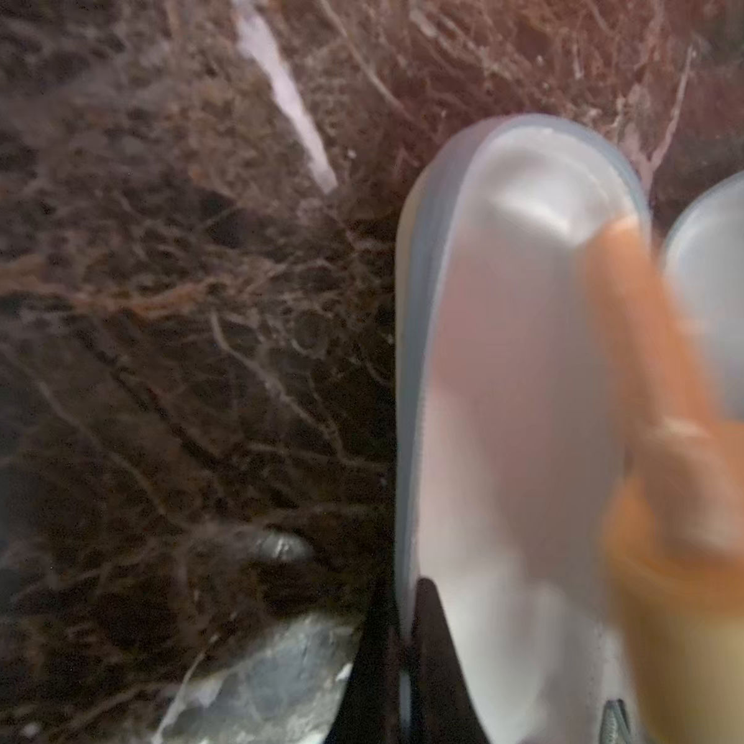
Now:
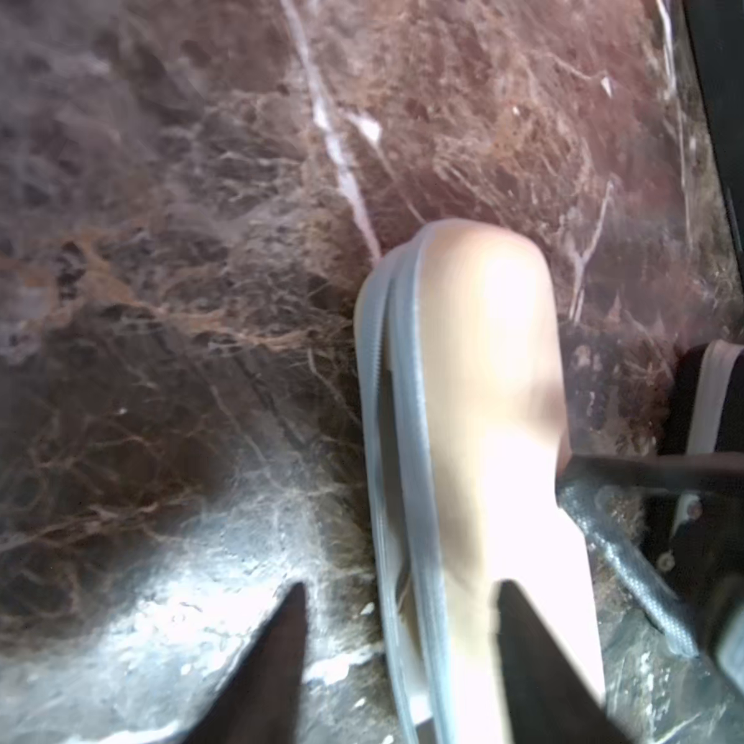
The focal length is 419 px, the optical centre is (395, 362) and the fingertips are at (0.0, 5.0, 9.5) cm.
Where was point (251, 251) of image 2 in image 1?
[82, 152]
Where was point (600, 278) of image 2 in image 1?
[676, 192]
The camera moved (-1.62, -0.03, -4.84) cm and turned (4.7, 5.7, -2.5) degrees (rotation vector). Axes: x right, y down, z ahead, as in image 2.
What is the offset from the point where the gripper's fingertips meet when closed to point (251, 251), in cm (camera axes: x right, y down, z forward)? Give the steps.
Match in image 1: (82, 152)
Lens distortion: small
Corrected for the turn = (82, 152) rotated by (-4.7, -5.7, 2.5) degrees = (36, 164)
Shift in x = 36 - 251 = -215 px
Pixels from centre = 36 - 395 = -359 px
Depth = (focal length * move right - pixels from centre * move ahead) / shift = (419 * (-1.62) - (-359) * (-4.84)) / (-215) = (-678.78 - 1737.56) / (-215) = -2416.34 / (-215) = 11.2 cm
Right of the camera ~ -3.9 cm
Down from the camera ~ -2.8 cm
From the fingertips = (right, down, depth) - fingertips = (-3.9, -2.8, 11.2) - (0.0, 5.0, 9.5) = (-3.9, -7.8, 1.7) cm
Between the fingers? no
